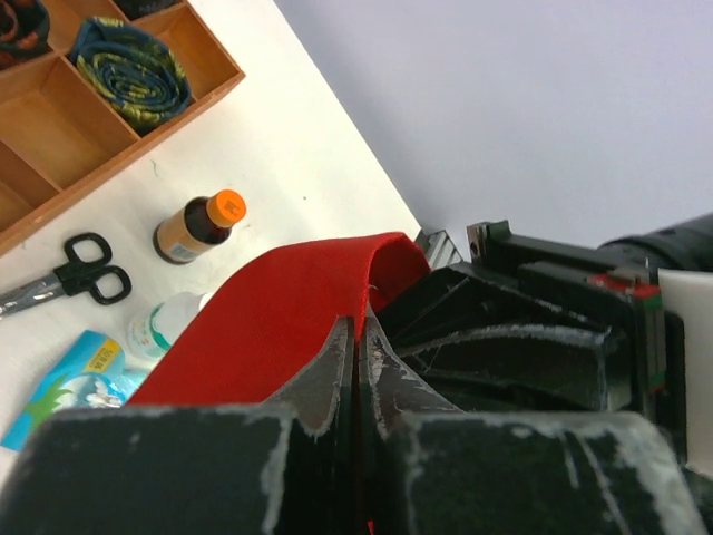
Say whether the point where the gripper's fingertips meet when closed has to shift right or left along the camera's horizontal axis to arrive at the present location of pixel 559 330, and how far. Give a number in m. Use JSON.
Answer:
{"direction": "right", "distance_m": 0.058}

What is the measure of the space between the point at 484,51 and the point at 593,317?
0.620 metres

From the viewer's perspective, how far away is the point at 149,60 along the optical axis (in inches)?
15.35

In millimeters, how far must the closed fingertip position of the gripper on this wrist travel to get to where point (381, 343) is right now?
37

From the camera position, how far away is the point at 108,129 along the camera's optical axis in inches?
14.39

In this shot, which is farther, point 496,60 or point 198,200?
point 496,60

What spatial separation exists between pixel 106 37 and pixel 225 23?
235mm

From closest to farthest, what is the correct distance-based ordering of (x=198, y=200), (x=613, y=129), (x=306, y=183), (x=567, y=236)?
(x=198, y=200) < (x=306, y=183) < (x=613, y=129) < (x=567, y=236)

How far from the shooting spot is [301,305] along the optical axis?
15.8cm

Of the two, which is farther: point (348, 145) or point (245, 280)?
point (348, 145)

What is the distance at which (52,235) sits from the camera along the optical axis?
1.107 ft

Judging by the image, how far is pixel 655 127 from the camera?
0.609m

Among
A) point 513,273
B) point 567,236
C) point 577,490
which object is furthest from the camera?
point 567,236

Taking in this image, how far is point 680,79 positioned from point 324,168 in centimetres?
48.8

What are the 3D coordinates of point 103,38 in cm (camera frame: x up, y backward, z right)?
(18.9, -35.6, -21.6)

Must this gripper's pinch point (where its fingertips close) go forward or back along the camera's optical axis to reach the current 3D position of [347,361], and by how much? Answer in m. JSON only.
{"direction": "back", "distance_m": 0.050}

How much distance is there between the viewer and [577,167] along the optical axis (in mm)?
681

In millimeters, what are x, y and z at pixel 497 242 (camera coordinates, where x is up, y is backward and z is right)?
(10, -185, 57)

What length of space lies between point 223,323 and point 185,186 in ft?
1.040

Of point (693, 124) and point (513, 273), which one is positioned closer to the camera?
point (513, 273)

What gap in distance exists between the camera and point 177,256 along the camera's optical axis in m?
0.393

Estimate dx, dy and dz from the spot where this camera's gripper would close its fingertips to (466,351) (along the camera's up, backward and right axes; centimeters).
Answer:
(-0.9, 0.4, 3.7)

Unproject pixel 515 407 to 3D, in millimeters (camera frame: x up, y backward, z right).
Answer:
(-46, -141, 49)

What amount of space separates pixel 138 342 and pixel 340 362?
0.306 metres

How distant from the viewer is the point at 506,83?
0.650 m

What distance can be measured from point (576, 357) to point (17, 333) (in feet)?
1.166

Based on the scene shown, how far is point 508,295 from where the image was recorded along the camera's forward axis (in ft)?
0.506
